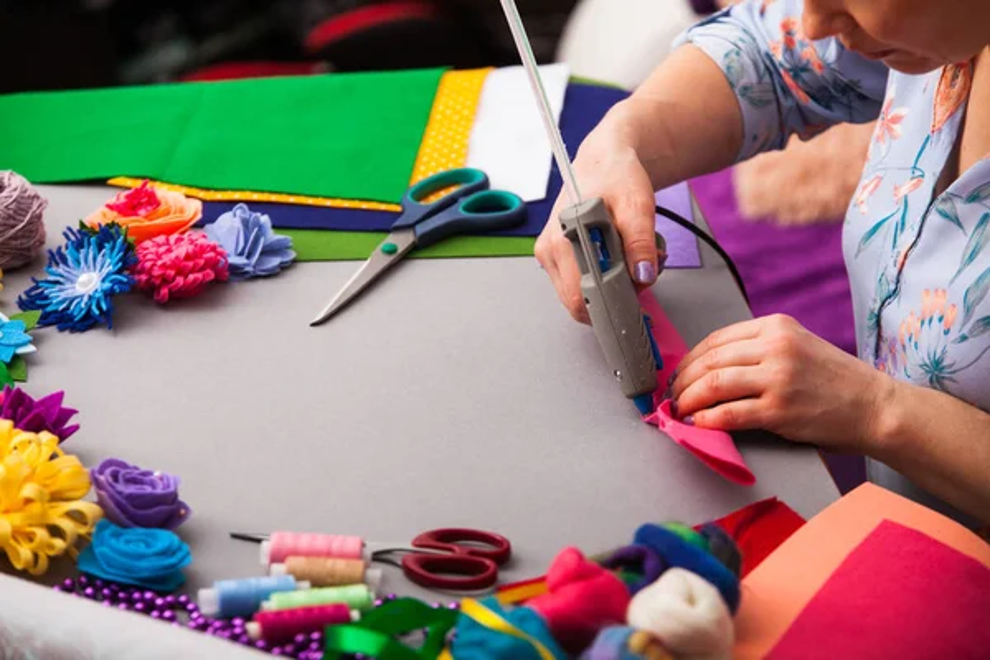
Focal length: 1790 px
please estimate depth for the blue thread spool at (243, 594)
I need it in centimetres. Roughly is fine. 99 centimetres from the camera.
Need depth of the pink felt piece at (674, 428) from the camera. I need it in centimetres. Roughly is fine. Roughly 111 centimetres from the viewpoint.
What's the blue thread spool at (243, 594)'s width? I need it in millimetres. Just about 21 millimetres.
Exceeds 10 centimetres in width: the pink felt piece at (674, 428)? no
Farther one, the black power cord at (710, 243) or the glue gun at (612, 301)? My answer is the black power cord.
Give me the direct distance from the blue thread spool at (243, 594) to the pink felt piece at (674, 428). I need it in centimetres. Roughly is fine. Close to 29 centimetres.
